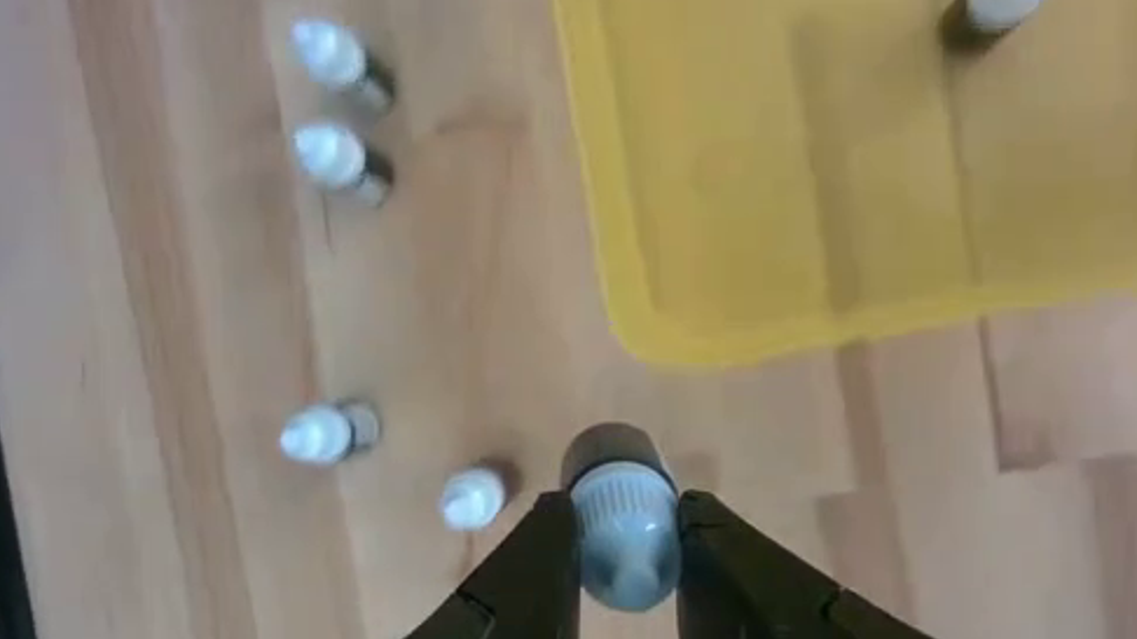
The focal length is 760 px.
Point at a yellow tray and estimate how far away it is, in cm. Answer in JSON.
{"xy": [855, 186], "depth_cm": 24.3}
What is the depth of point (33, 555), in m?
0.30
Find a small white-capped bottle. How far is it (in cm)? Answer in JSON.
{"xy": [328, 434], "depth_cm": 23.7}
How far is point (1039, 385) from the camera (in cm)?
23.7
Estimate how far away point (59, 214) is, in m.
0.29
